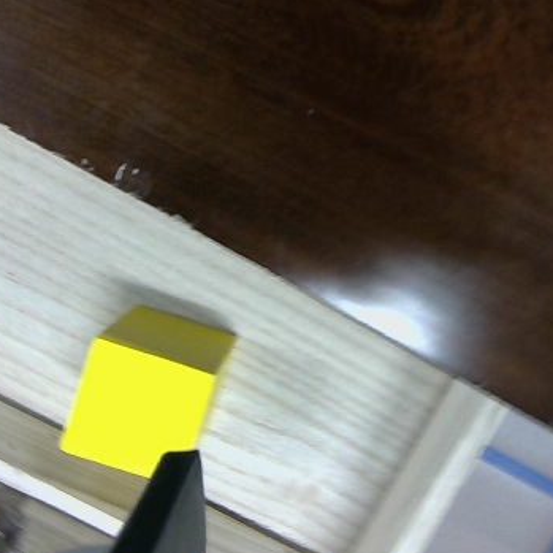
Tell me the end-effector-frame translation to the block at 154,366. 9.6 centimeters to the left, 2.4 centimeters down and 12.9 centimeters forward.
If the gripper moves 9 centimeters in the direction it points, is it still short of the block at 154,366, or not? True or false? True.
